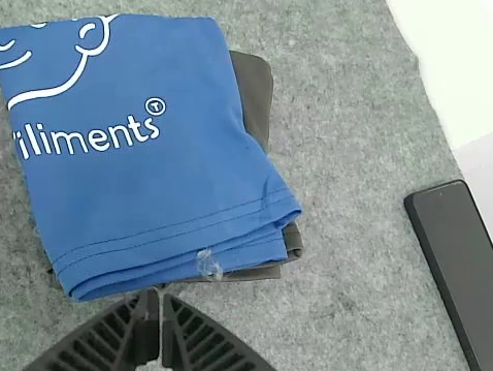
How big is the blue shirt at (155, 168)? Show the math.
Real size ≈ 16.9 cm
Edges: (114, 14), (185, 279)
Size in the image = √((185 - 114)² + (279 - 14)²) = 274 px
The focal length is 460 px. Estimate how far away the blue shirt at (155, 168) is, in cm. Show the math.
Distance = focal length · real size / size in the image = 460 · 16.9 / 274 = 28.4 cm
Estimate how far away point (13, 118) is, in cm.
25.2
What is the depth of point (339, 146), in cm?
39.4
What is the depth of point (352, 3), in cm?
45.4
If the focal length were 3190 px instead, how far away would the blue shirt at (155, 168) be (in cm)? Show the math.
Distance = focal length · real size / size in the image = 3190 · 16.9 / 274 = 196.8 cm
